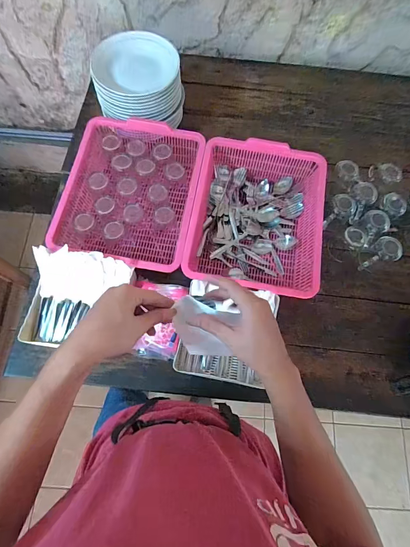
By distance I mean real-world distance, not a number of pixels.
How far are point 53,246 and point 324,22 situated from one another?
3.385 feet

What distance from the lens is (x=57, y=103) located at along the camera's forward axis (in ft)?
4.573

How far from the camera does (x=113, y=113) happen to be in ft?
2.805

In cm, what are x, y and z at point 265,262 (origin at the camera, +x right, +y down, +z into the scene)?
(15.6, -2.8, 80.5)

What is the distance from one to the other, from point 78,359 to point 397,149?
3.416 feet

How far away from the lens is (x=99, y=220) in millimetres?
751

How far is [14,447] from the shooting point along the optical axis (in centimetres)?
31.2

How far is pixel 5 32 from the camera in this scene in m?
1.098

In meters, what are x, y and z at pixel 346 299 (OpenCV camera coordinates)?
(0.361, 0.066, 0.797)

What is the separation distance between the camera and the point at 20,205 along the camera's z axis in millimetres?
1719

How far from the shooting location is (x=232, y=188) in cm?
84.5

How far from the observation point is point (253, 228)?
82.2cm

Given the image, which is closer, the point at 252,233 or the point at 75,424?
the point at 252,233

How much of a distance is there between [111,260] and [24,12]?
97.9 cm

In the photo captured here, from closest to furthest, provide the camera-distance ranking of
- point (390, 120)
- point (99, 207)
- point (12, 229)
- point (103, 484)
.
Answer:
point (103, 484) < point (99, 207) < point (390, 120) < point (12, 229)

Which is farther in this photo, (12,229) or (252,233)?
(12,229)

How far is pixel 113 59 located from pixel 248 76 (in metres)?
0.456

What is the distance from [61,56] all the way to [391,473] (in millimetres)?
2115

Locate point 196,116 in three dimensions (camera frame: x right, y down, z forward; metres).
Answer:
(-0.026, -0.490, 0.978)

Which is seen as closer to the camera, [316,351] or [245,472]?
[245,472]

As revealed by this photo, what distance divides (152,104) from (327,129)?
0.559 m

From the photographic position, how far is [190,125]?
96.6 cm

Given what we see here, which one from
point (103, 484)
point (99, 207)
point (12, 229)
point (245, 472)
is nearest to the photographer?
point (103, 484)
